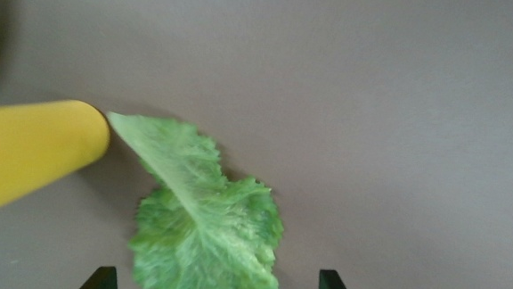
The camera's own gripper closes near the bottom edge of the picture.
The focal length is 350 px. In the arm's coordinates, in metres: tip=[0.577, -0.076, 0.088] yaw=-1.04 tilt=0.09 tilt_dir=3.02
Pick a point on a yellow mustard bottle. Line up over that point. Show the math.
Yellow mustard bottle: pixel (14, 149)
Spot straight below the gripper: (233, 215)
Offset right in the picture: about -0.091 m
Offset up in the picture: about 0.063 m
Picture right, in the arm's axes = (cos(yaw), sin(yaw)) = (cos(-1.04), sin(-1.04)) = (0.506, -0.862)
Picture up, in the arm's axes = (-sin(yaw), cos(yaw)) = (0.862, 0.506)
Move = offset right * picture right + offset up * picture up = -0.091 * (0.506, -0.862) + 0.063 * (0.862, 0.506) = (0.008, 0.110) m
New position = tip + move = (0.577, -0.076) + (0.008, 0.110) = (0.585, 0.034) m
Length of the move = sqrt(0.008^2 + 0.110^2) = 0.110 m
Lined up already (within 0.02 m)? 0.110 >= 0.02, so no
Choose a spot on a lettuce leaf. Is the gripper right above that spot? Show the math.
Lettuce leaf: pixel (204, 243)
Spot straight below the gripper: (233, 215)
Offset right in the picture: about -0.021 m
Offset up in the picture: about -0.019 m
Picture right, in the arm's axes = (cos(yaw), sin(yaw)) = (cos(-1.04), sin(-1.04)) = (0.506, -0.862)
Picture up, in the arm's axes = (-sin(yaw), cos(yaw)) = (0.862, 0.506)
Move = offset right * picture right + offset up * picture up = -0.021 * (0.506, -0.862) + (-0.019) * (0.862, 0.506) = (-0.027, 0.008) m
New position = tip + move = (0.577, -0.076) + (-0.027, 0.008) = (0.550, -0.068) m
Length of the move = sqrt((-0.027)^2 + 0.008^2) = 0.028 m
Lined up (within 0.02 m)? 0.028 >= 0.02, so no
